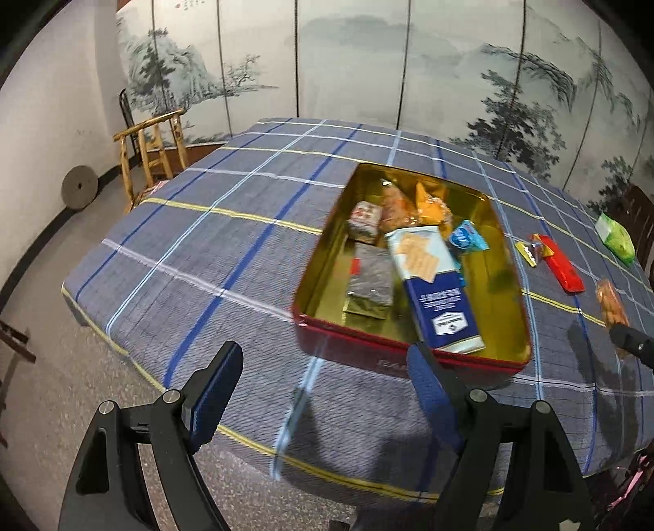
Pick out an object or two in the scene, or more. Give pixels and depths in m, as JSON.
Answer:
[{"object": "blue cracker box", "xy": [437, 286], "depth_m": 0.188}]

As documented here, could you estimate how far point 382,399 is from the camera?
0.530 ft

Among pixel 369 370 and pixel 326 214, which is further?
pixel 326 214

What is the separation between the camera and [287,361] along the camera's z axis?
18.0 centimetres

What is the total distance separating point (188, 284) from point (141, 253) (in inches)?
4.17

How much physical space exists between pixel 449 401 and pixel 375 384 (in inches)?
4.25

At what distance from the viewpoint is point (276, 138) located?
496 millimetres

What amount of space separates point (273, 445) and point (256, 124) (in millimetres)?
734

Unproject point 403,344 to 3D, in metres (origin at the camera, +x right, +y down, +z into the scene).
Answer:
(0.046, 0.039, 0.139)

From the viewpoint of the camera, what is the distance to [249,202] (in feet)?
1.035

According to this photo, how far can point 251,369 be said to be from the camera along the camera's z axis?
174 mm

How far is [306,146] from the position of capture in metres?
0.459

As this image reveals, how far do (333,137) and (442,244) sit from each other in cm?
41.7

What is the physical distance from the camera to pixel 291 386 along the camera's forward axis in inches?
6.58

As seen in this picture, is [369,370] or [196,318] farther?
[196,318]

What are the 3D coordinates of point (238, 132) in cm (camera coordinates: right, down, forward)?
(-52.2, -87.4, 126.7)

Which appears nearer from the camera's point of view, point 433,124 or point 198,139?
point 433,124

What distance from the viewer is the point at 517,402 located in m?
0.148
